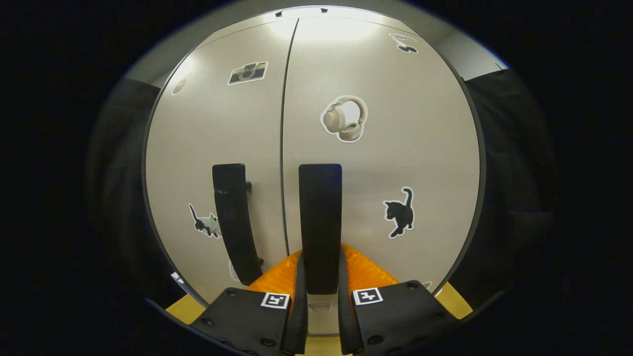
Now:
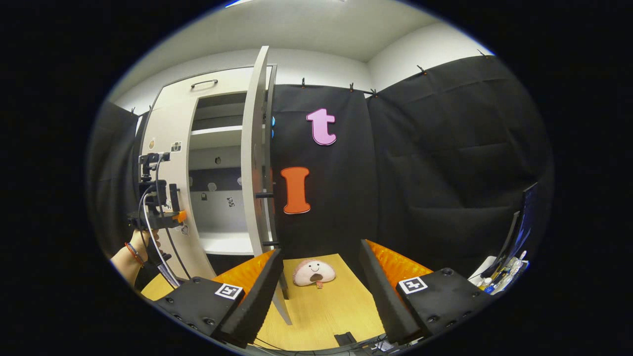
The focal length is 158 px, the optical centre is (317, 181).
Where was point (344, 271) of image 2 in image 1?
hidden
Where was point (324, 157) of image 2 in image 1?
hidden
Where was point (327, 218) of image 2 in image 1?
hidden
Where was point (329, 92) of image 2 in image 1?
hidden
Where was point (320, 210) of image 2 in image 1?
hidden
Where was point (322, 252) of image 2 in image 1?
hidden
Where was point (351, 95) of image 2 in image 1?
hidden
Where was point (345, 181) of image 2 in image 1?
hidden
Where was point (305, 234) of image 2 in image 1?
hidden
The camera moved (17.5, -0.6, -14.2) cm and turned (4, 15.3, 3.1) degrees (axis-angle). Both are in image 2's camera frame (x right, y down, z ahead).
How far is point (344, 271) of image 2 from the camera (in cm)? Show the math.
Same point in image 1: hidden, so can't triangulate
Depth by eye ~ 77.6 cm
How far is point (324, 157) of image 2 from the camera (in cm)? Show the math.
Same point in image 1: hidden, so can't triangulate
Depth by eye ~ 99.8 cm
